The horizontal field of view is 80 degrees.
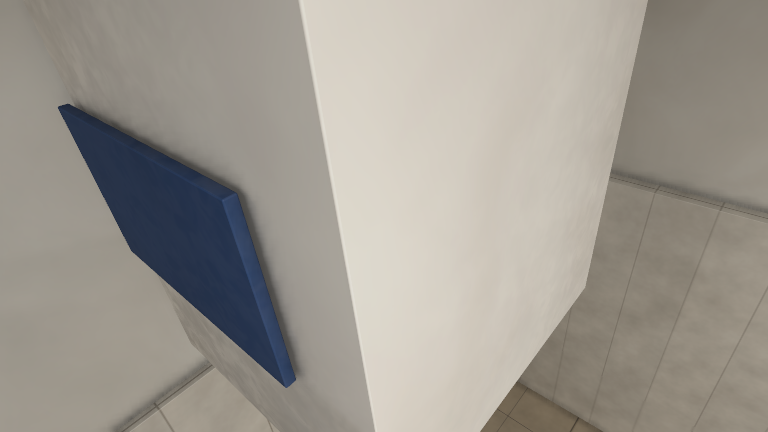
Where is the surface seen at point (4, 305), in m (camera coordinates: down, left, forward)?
(0.140, 0.595, 0.713)

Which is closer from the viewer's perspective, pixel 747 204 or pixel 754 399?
pixel 747 204

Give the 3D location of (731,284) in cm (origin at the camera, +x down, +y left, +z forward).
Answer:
(24.1, -122.3, 160.0)

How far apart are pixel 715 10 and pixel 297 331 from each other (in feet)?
5.087

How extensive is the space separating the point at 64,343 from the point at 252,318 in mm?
557

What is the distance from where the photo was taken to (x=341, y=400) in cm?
46.1

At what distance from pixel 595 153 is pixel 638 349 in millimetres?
1685

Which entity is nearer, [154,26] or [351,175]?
[351,175]

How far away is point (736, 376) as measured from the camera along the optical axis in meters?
1.750

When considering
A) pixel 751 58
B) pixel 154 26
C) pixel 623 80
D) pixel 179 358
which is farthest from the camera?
pixel 751 58

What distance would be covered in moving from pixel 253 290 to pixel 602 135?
1.799 ft

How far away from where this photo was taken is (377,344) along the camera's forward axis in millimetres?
386

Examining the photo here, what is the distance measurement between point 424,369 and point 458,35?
1.066 ft

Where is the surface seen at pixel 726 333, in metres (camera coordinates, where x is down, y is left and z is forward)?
(0.438, -1.278, 1.696)

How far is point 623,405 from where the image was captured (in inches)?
87.15

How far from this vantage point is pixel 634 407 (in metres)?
2.172

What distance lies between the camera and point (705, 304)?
1.698 m

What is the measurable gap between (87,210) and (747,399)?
2272mm

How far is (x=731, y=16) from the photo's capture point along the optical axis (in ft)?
4.310

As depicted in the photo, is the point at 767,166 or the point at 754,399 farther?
the point at 754,399

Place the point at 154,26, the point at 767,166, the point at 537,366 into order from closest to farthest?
the point at 154,26 < the point at 767,166 < the point at 537,366

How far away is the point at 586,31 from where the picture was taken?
1.652 feet

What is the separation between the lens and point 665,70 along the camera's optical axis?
148.9 centimetres
